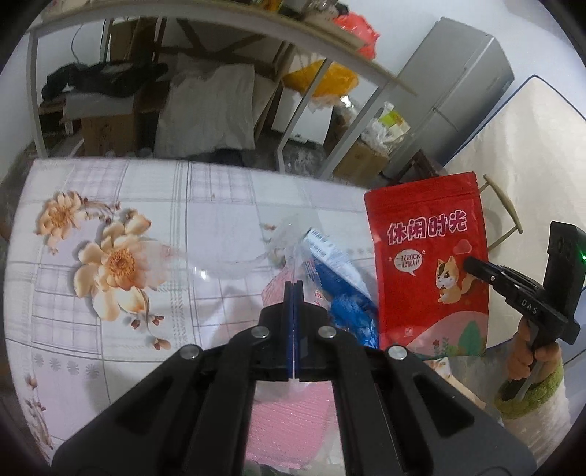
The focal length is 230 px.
1. Find the depth of the table at (205, 205). (in mm) A rough figure will do. Reply in plain English.
The table at (205, 205) appears at a camera distance of 281 millimeters.
2. Find the depth of the spot at (234, 278). (in mm) A rough figure will do. Reply in plain English.
The spot at (234, 278) appears at a camera distance of 243 millimeters.
3. Find the depth of the glossy flat red snack pouch at (429, 264). (in mm) A rough figure will do. Reply in plain English.
The glossy flat red snack pouch at (429, 264) appears at a camera distance of 206 millimeters.
4. Find the depth of the spot at (297, 356). (in mm) A rough figure will do. Reply in plain English.
The spot at (297, 356) appears at a camera distance of 71 millimeters.
5. Find the depth of the spot at (203, 245). (in mm) A rough figure will do. Reply in plain English.
The spot at (203, 245) appears at a camera distance of 249 millimeters.
6. Find the depth of the spot at (321, 391). (in mm) A rough figure will do. Reply in plain English.
The spot at (321, 391) appears at a camera distance of 202 millimeters.
